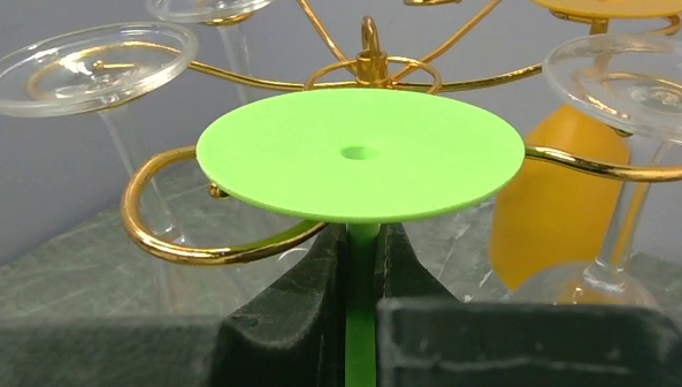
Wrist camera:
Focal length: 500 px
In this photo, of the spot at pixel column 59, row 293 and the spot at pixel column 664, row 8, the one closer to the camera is the spot at pixel column 664, row 8.
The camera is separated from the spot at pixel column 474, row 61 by 22.0 inches.
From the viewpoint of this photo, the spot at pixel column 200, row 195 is 28.8 inches away.
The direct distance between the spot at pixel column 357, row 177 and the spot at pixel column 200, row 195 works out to 25.8 inches.
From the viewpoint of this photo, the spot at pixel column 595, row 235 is 9.7 inches away.
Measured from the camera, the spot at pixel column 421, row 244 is 23.1 inches away.
